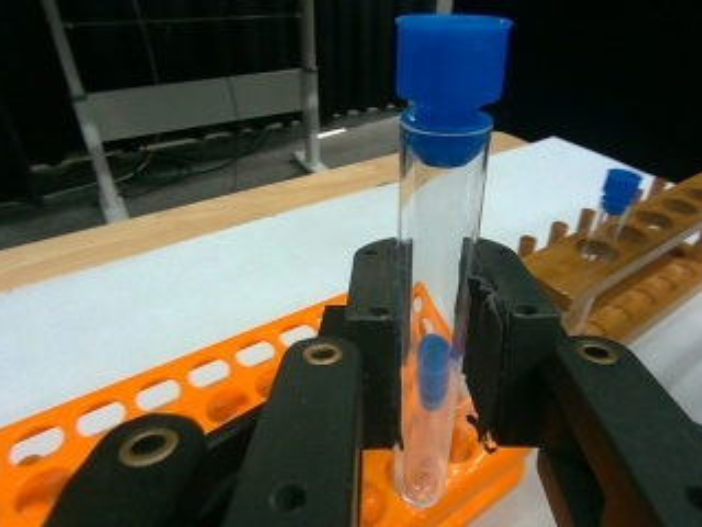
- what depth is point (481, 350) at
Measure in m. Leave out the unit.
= 0.080
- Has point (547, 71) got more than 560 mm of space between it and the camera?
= yes
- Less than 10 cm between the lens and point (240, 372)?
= no
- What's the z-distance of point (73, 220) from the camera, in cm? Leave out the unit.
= 165.2
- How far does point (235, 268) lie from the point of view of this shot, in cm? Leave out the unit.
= 36.8
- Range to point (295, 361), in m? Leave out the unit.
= 0.070
